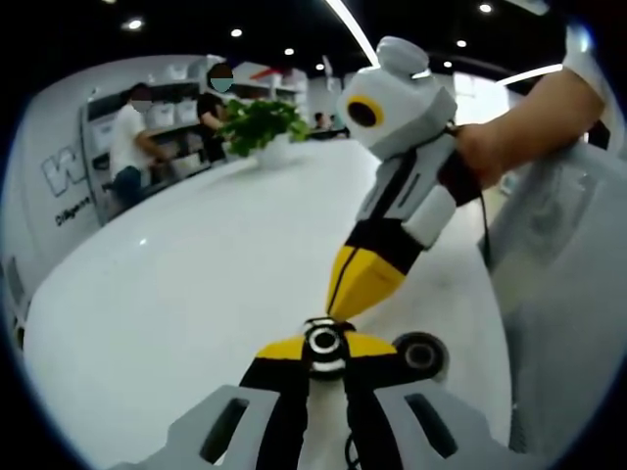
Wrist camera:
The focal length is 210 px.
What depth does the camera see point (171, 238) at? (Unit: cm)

32

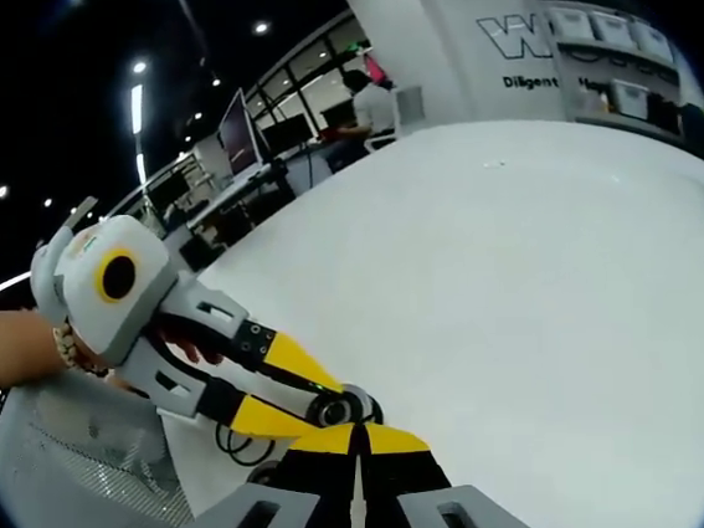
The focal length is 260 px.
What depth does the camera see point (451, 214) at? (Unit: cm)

30

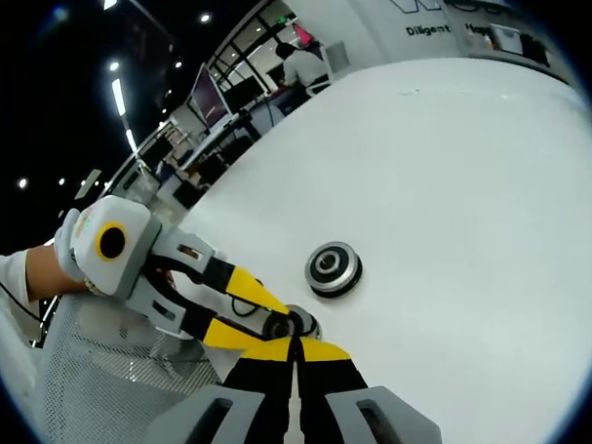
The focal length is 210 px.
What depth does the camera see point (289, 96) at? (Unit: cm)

182

